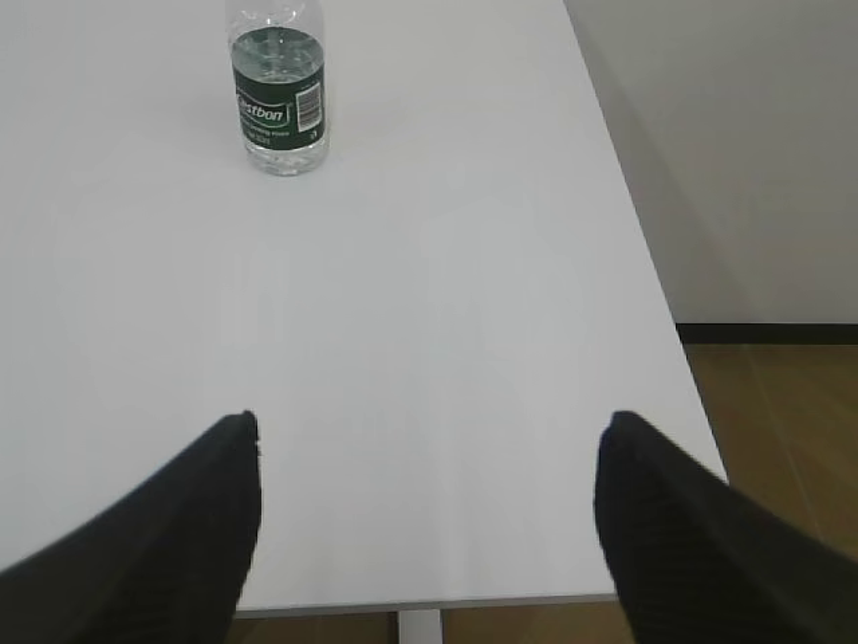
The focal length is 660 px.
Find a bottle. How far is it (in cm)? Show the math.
Location: (278, 87)
Opposite edges: (235, 89), (324, 84)
Size in the image = sqrt((324 - 235)^2 + (89 - 84)^2) = 89 px
Real size: about 5.4 cm
Depth = focal length * real size / size in the image = 660 * 5.4 / 89 = 40.0 cm
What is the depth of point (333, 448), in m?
0.338
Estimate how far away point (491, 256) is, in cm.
42.7
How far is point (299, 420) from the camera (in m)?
0.345
